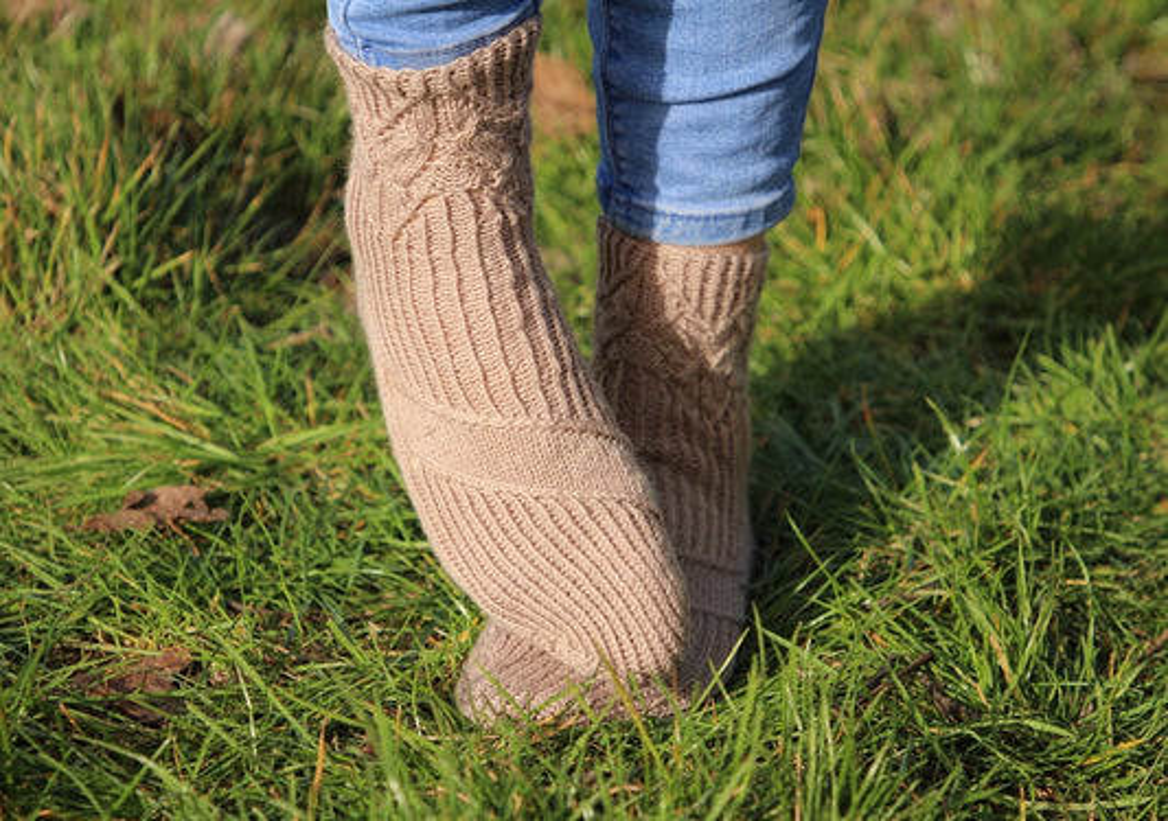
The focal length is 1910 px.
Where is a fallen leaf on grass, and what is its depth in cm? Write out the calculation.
Pixel: (158, 509)
Edges: (82, 526), (222, 509)
Span in the image = sqrt((222 - 82)**2 + (526 - 509)**2) = 141 px
Real span ~ 9.0 cm
Depth = focal length * real span / span in the image = 1910 * 9.0 / 141 = 121.9 cm
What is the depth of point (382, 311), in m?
1.038
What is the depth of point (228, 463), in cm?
126.1
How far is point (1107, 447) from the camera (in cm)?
129.0
